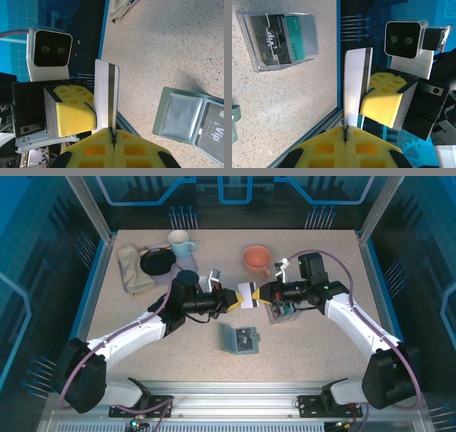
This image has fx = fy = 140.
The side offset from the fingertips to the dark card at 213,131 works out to 16.7 centimeters right.
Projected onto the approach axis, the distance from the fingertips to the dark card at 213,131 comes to 10.1 centimeters.
